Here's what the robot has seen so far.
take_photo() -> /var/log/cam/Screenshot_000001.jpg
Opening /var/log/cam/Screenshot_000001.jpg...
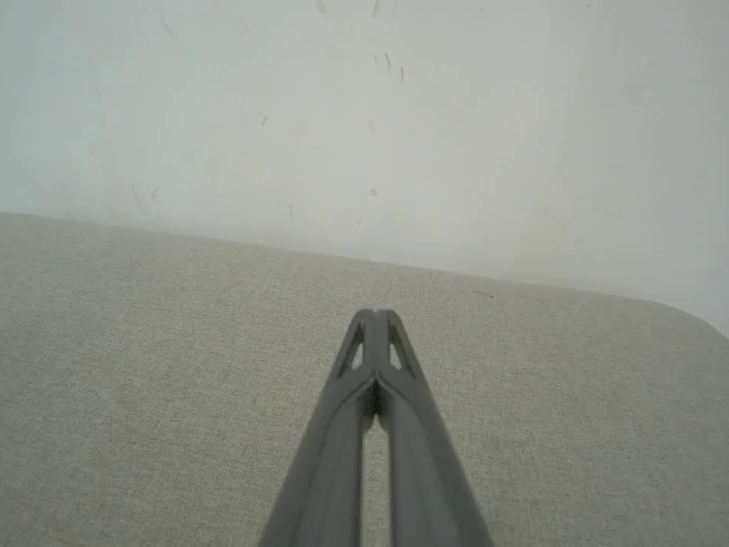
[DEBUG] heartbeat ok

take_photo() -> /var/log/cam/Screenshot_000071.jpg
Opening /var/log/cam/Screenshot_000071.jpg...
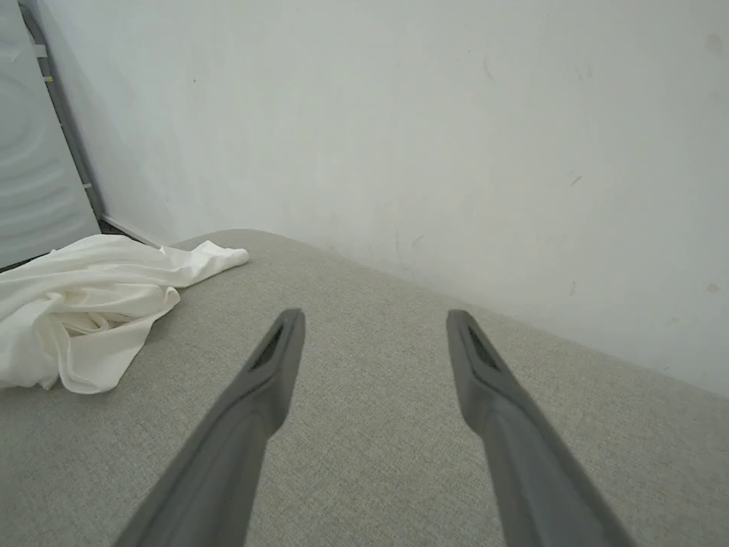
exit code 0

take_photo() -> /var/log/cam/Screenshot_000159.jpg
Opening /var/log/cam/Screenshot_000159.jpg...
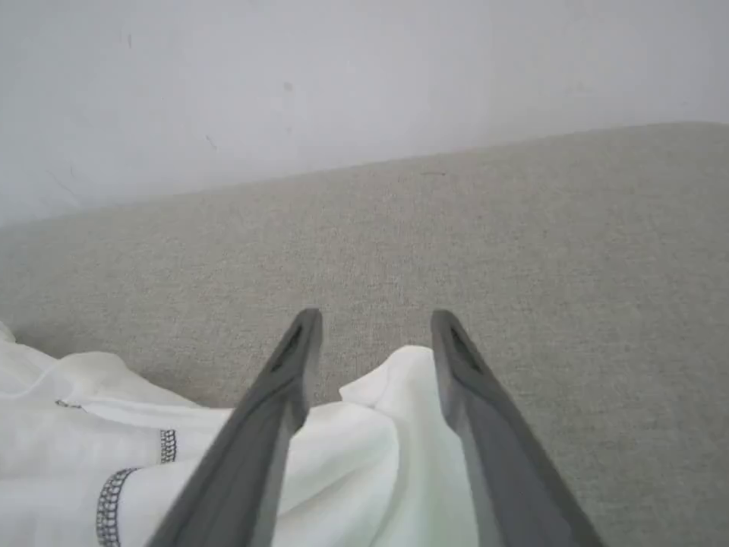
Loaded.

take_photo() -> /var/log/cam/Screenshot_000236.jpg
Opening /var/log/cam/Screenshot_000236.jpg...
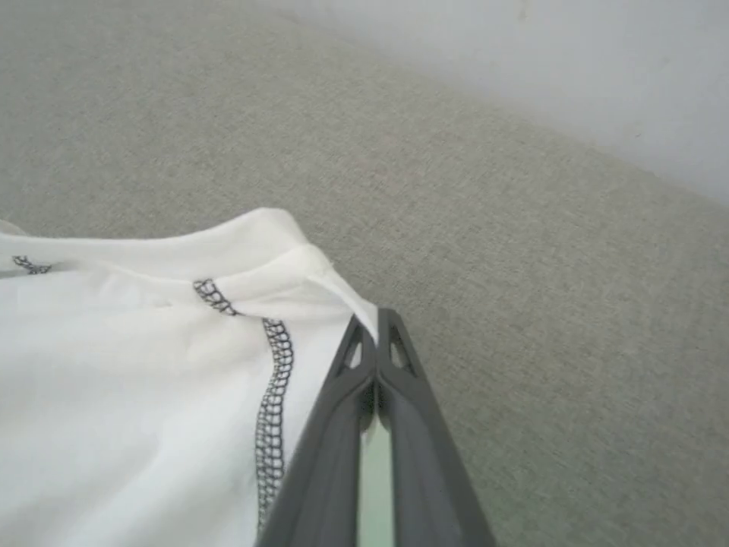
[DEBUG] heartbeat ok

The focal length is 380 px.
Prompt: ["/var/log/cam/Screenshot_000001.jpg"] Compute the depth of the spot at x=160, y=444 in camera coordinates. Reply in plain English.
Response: Looks like 229 mm.

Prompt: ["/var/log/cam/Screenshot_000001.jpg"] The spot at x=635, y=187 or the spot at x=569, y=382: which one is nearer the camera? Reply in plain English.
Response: The spot at x=569, y=382, by the look of it.

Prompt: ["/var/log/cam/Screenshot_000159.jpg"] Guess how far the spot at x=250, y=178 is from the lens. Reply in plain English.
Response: The spot at x=250, y=178 sits about 523 mm away.

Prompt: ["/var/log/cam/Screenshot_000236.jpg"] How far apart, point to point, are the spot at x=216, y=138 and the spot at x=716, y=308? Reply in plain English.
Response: They're about 295 mm apart.

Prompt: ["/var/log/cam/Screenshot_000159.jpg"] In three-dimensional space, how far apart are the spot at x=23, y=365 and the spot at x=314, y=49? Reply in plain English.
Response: I'd say 366 mm.

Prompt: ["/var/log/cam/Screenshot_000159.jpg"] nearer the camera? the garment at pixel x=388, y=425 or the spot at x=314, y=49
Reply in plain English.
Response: The garment at pixel x=388, y=425 is in front.

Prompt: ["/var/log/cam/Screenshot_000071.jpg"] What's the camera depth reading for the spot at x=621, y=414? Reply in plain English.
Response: Approximately 268 mm.

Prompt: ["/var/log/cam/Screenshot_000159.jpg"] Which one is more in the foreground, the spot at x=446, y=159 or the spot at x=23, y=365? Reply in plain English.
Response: The nearer one is the spot at x=23, y=365.

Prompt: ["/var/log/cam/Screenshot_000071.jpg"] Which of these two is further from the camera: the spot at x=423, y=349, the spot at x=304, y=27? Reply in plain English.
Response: The spot at x=304, y=27 is more distant.

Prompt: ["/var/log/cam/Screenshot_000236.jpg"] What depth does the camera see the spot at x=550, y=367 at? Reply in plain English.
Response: Estimated at 166 mm.

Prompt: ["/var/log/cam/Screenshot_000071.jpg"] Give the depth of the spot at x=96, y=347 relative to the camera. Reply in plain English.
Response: Estimated at 314 mm.

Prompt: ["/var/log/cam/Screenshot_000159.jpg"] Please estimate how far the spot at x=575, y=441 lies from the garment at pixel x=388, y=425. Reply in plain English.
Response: Looks like 81 mm.

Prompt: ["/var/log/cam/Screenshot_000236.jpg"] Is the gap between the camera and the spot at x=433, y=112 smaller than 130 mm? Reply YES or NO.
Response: NO

